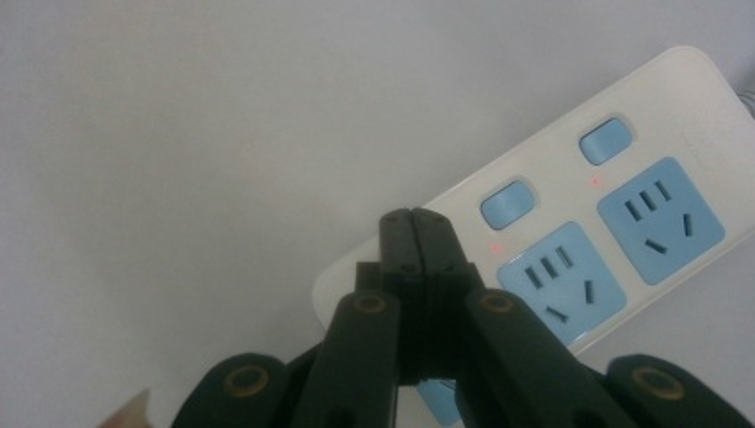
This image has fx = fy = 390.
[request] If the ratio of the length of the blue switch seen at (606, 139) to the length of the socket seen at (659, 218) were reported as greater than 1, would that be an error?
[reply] yes
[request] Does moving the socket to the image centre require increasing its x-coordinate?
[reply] no
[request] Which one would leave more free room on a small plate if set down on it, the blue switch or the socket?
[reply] the blue switch
